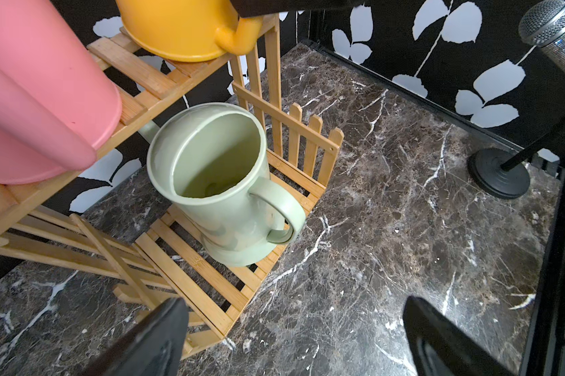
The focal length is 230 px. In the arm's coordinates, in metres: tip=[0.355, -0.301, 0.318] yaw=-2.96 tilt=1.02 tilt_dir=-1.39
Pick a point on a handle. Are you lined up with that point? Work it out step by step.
Handle: pixel (264, 188)
Going straight down, the gripper lands at: (292, 321)
Gap right in the image ≈ -0.027 m
Gap up in the image ≈ 0.095 m
Image right, in the arm's axes = (cos(yaw), sin(yaw)) = (cos(-2.96), sin(-2.96)) = (-0.984, -0.181)
Image up, in the arm's axes = (-sin(yaw), cos(yaw)) = (0.181, -0.984)
Move = gap right × image right + gap up × image up = -0.027 × (-0.984, -0.181) + 0.095 × (0.181, -0.984) = (0.044, -0.089) m
Target = tip + move = (0.355, -0.301) + (0.044, -0.089) = (0.399, -0.390) m
Length of the move = √(0.044² + (-0.089)²) = 0.099 m
Lined up (within 0.02 m)? 0.099 ≥ 0.02, so no
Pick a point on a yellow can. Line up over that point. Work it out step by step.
Yellow can: pixel (182, 20)
Going straight down, the gripper lands at: (292, 321)
Gap right in the image ≈ -0.075 m
Gap up in the image ≈ 0.156 m
Image right, in the arm's axes = (cos(yaw), sin(yaw)) = (cos(-2.96), sin(-2.96)) = (-0.984, -0.181)
Image up, in the arm's axes = (-sin(yaw), cos(yaw)) = (0.181, -0.984)
Move = gap right × image right + gap up × image up = -0.075 × (-0.984, -0.181) + 0.156 × (0.181, -0.984) = (0.102, -0.140) m
Target = tip + move = (0.355, -0.301) + (0.102, -0.140) = (0.457, -0.441) m
Length of the move = √(0.102² + (-0.140)²) = 0.173 m
Lined up before moving (within 0.02 m)? 0.173 ≥ 0.02, so no
